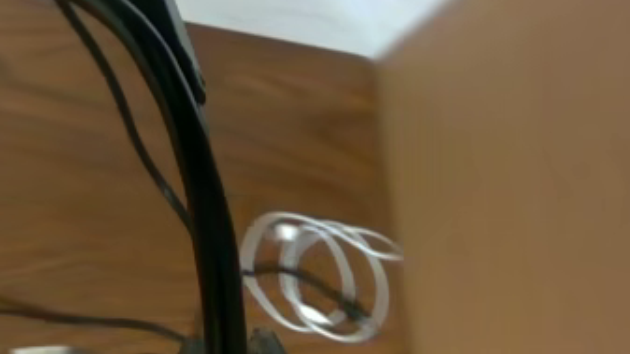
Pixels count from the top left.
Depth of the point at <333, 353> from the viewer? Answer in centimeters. Approx. 54.8 centimeters.
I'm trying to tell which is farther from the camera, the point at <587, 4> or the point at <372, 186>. The point at <372, 186>.
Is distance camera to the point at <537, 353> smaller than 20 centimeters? No.
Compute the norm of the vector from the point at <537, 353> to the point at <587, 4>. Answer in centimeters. Approx. 25.7 centimeters.
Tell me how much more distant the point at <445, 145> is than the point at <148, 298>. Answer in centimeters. Approx. 11.0 centimeters.
